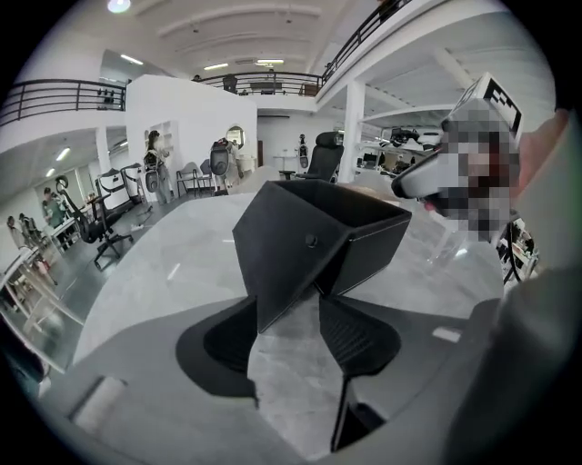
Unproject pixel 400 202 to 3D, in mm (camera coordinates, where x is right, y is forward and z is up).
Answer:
(370, 383, 91)

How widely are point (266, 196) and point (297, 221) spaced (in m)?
0.102

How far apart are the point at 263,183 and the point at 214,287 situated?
3.058ft

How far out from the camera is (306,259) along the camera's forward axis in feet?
0.374

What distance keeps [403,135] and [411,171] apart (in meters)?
1.906

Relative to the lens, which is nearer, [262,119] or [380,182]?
[380,182]

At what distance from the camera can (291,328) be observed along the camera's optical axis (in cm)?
12.2

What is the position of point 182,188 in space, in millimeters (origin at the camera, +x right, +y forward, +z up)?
(-2797, 2962, 1064)

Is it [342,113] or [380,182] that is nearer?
[380,182]

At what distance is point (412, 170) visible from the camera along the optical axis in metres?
0.111

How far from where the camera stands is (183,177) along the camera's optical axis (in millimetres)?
2889

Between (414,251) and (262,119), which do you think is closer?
(414,251)

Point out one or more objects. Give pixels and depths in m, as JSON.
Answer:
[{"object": "box", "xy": [299, 237], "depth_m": 0.130}]

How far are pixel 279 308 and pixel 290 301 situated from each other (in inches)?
0.54

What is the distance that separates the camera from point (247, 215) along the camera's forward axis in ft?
0.808

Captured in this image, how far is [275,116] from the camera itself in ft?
13.658

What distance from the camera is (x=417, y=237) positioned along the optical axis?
0.275 m

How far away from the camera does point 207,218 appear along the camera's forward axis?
1.059 feet
